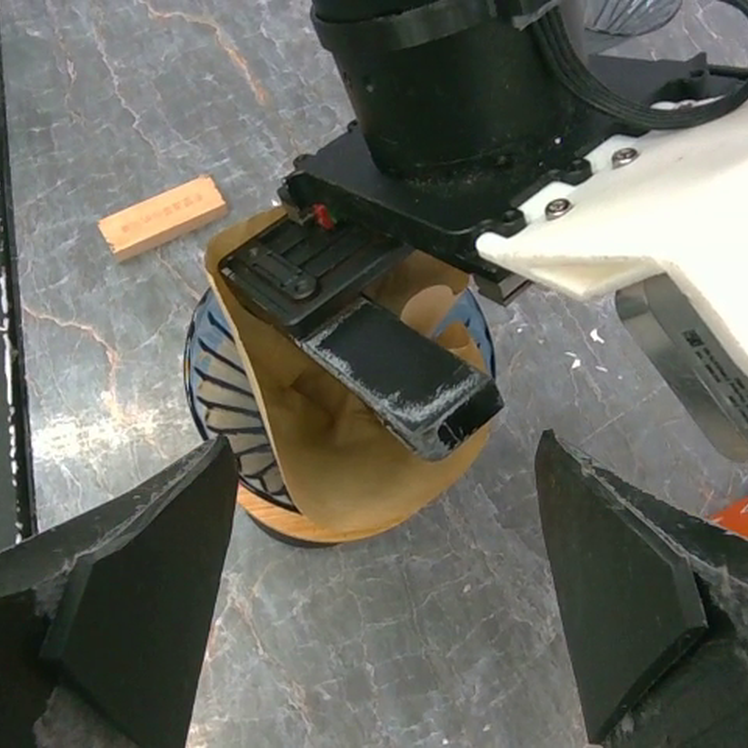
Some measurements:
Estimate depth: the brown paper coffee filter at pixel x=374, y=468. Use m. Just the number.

0.205

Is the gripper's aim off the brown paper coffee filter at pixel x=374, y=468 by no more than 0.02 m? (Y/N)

N

